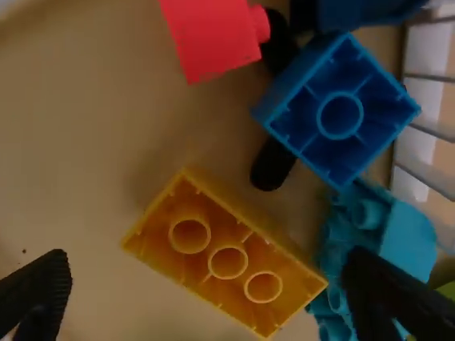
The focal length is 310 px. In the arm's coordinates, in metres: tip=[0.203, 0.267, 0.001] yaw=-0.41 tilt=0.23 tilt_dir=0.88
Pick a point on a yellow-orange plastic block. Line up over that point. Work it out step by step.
Yellow-orange plastic block: pixel (229, 261)
Spot straight below the gripper: (205, 244)
Offset right in the image ≈ 0.009 m
Offset up in the image ≈ -0.009 m
Image right, in the arm's axes = (cos(yaw), sin(yaw)) = (cos(-0.41), sin(-0.41)) = (0.917, -0.399)
Image up, in the arm's axes = (-sin(yaw), cos(yaw)) = (0.399, 0.917)
Move = offset right × image right + offset up × image up = 0.009 × (0.917, -0.399) + (-0.009) × (0.399, 0.917) = (0.005, -0.012) m
New position = tip + move = (0.203, 0.267) + (0.005, -0.012) = (0.208, 0.255) m
Distance to move = √(0.005² + (-0.012)²) = 0.013 m
Lined up already (within 0.02 m)? 0.013 < 0.02, so yes
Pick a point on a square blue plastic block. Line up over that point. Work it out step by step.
Square blue plastic block: pixel (340, 116)
Spot straight below the gripper: (205, 244)
Offset right in the image ≈ 0.042 m
Offset up in the image ≈ 0.043 m
Image right, in the arm's axes = (cos(yaw), sin(yaw)) = (cos(-0.41), sin(-0.41)) = (0.917, -0.399)
Image up, in the arm's axes = (-sin(yaw), cos(yaw)) = (0.399, 0.917)
Move = offset right × image right + offset up × image up = 0.042 × (0.917, -0.399) + 0.043 × (0.399, 0.917) = (0.056, 0.023) m
New position = tip + move = (0.203, 0.267) + (0.056, 0.023) = (0.259, 0.290) m
Distance to move = √(0.056² + 0.023²) = 0.061 m
Lined up already (within 0.02 m)? 0.061 ≥ 0.02, so no
